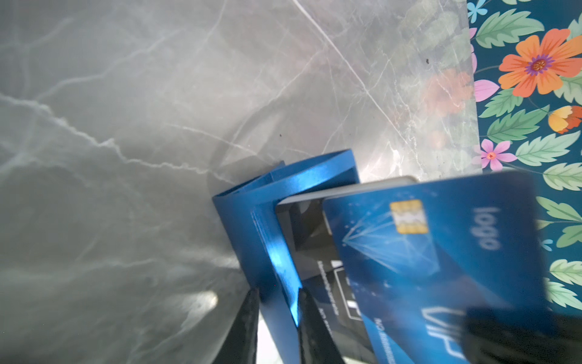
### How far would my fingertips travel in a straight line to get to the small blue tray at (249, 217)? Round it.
0.04 m

